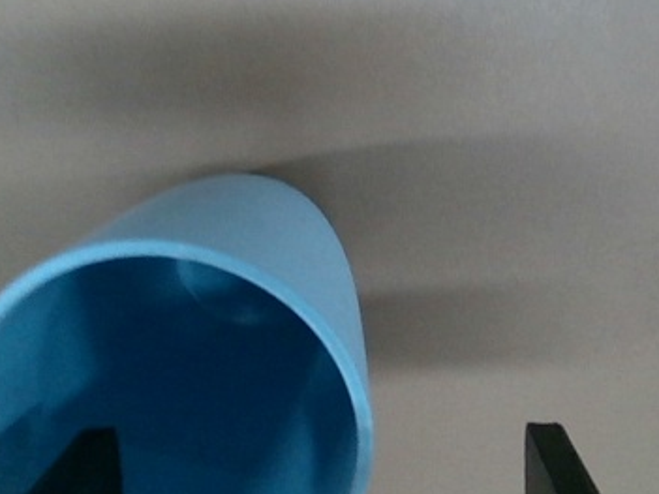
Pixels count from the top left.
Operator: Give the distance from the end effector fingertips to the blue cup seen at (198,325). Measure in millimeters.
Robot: Approx. 82 mm.
